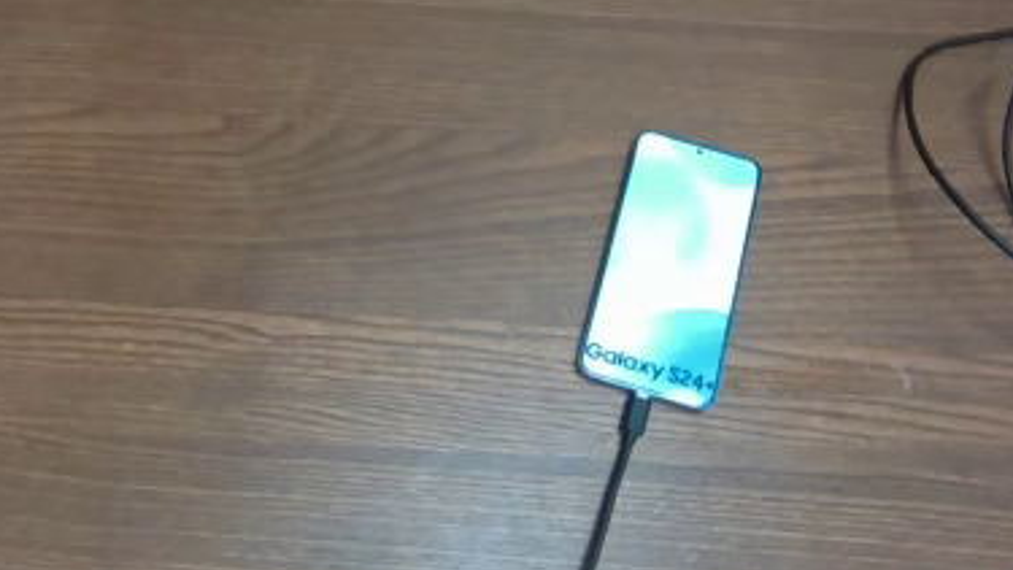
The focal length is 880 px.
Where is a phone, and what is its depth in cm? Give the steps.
Pixel: (652, 347)
Edges: (607, 252), (735, 286)
Size in pixels = √((735 - 607)² + (286 - 252)²) = 132 px
Actual size ≈ 7.3 cm
Distance from the camera = focal length · actual size / size in pixels = 880 · 7.3 / 132 = 48.7 cm
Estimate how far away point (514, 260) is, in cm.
49.5
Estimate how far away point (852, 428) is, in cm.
47.3
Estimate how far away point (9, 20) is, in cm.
53.0
